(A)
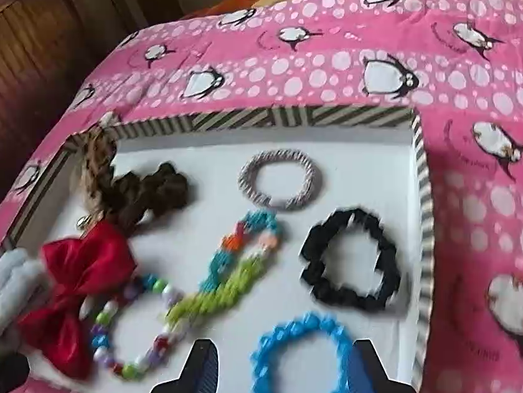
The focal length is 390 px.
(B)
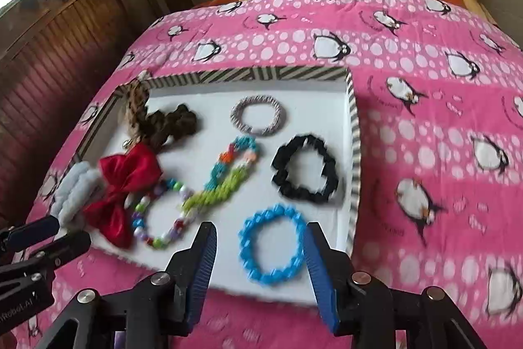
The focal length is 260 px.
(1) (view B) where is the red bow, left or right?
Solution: Left.
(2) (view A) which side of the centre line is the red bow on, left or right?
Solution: Left.
